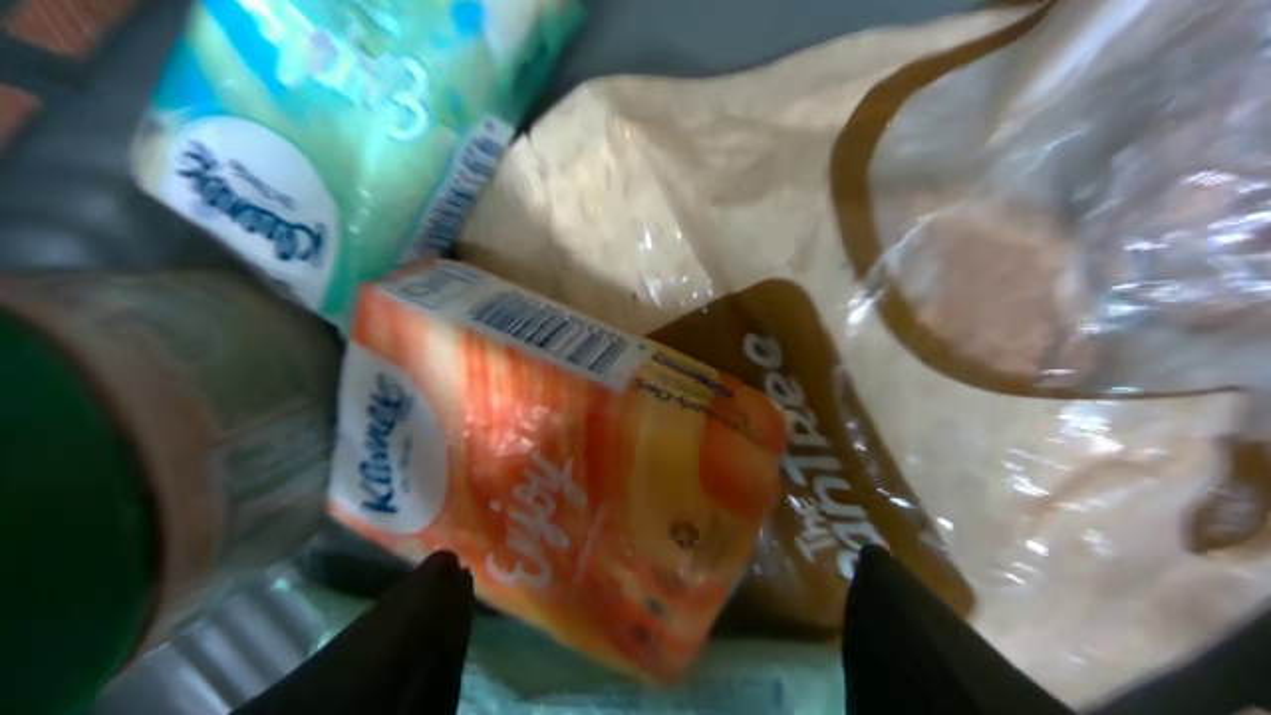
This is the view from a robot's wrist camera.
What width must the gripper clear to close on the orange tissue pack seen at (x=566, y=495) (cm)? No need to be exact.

It's about 5 centimetres across.

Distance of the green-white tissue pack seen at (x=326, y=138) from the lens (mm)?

About 112 millimetres.

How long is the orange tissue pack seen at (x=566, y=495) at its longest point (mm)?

76 millimetres end to end.

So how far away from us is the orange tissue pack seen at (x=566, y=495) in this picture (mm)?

I'd estimate 104 millimetres.

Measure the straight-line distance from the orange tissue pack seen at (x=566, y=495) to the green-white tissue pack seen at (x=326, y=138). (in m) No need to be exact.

Estimated: 0.07 metres.

